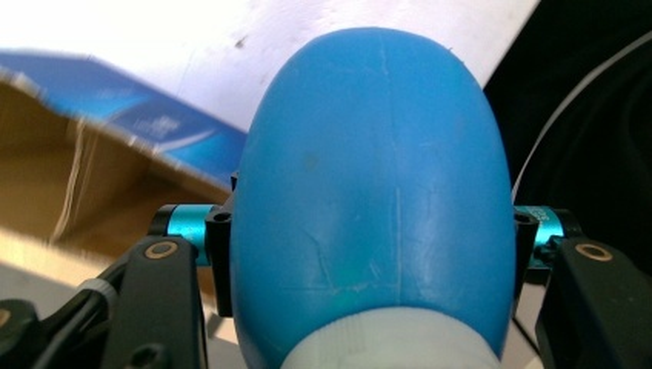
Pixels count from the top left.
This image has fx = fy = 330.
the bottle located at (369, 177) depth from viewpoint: 6.4 centimetres
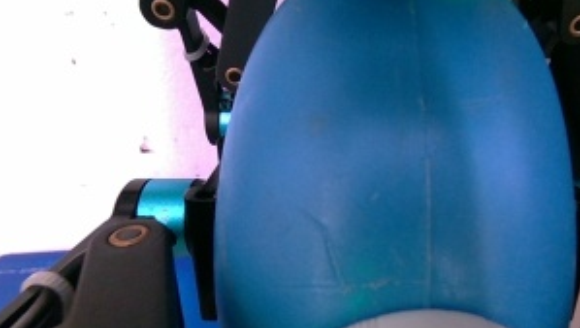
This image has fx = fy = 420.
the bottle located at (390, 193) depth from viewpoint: 6.2 centimetres
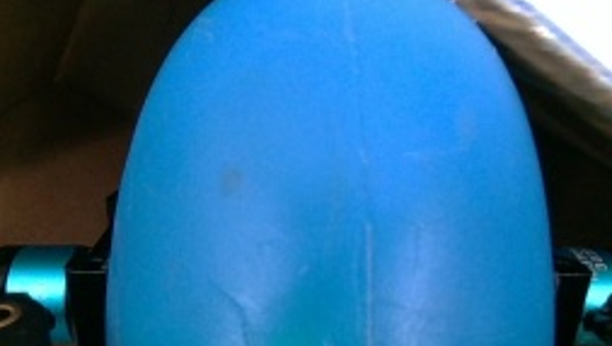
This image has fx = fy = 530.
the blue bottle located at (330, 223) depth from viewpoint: 6.3 centimetres
